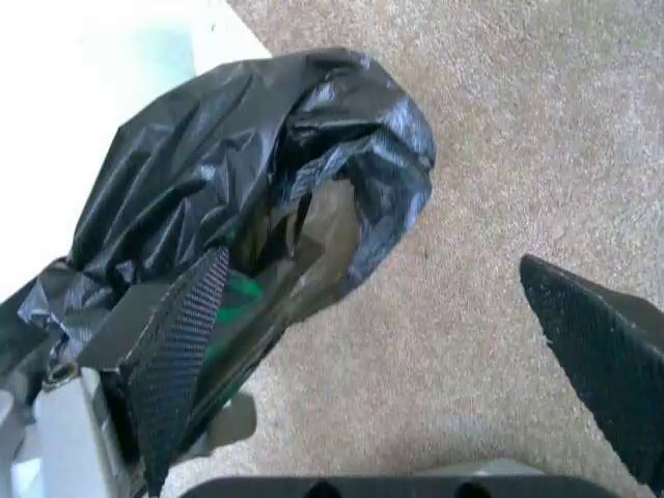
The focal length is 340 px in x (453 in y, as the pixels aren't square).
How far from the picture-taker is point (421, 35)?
374 millimetres

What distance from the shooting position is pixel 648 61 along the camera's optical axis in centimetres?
29.5

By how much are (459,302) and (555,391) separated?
0.108m

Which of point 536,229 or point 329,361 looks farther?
point 329,361

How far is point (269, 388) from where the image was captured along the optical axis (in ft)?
1.491

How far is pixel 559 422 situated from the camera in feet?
1.063

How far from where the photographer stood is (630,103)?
0.300 meters

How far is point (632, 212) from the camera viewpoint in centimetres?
30.0

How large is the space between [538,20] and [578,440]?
0.309 m

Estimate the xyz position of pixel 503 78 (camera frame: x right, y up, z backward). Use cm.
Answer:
(18.0, 13.2, -34.1)

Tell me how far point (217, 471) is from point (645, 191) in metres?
0.568

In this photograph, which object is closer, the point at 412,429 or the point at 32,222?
the point at 32,222

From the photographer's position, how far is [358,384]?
1.326ft

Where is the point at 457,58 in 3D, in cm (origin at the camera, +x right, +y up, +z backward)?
(13.9, 15.5, -35.9)

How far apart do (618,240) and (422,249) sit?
0.176m

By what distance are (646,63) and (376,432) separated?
0.377 metres

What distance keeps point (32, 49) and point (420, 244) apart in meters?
0.370

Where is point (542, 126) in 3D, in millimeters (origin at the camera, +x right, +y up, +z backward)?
(211, 92, -328)

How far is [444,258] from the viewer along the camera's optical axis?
1.196ft

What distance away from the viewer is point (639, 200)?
0.298 meters

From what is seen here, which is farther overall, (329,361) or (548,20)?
(329,361)
